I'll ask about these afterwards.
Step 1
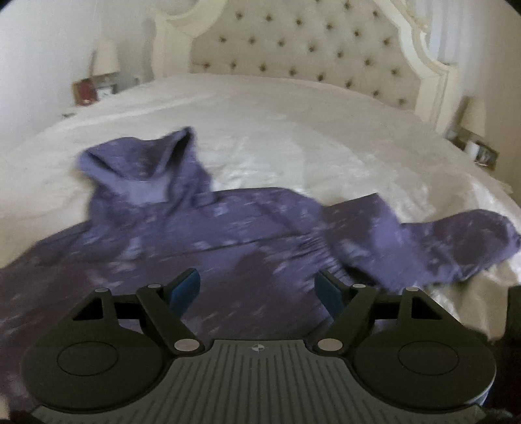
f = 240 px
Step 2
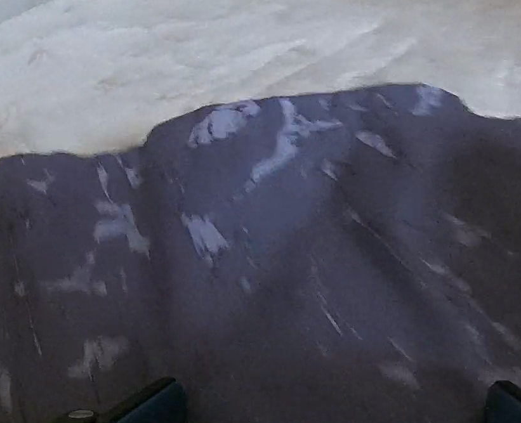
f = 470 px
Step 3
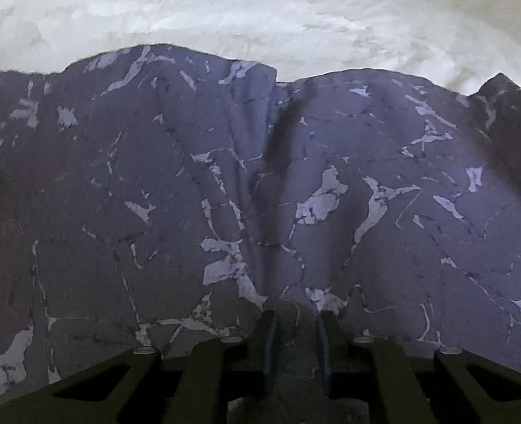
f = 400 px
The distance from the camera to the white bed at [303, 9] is 20 inches.
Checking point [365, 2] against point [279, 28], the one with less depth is point [279, 28].
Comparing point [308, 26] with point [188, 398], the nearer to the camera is point [188, 398].
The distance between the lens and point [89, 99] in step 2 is 13 inches.
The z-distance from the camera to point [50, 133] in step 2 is 12 inches.
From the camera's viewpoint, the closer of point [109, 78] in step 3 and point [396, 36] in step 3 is point [109, 78] in step 3.
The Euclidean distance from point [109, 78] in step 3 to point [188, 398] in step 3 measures 8 inches.
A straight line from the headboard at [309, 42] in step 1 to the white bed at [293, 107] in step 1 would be 22 inches long.
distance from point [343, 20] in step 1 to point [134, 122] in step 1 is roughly 42 inches
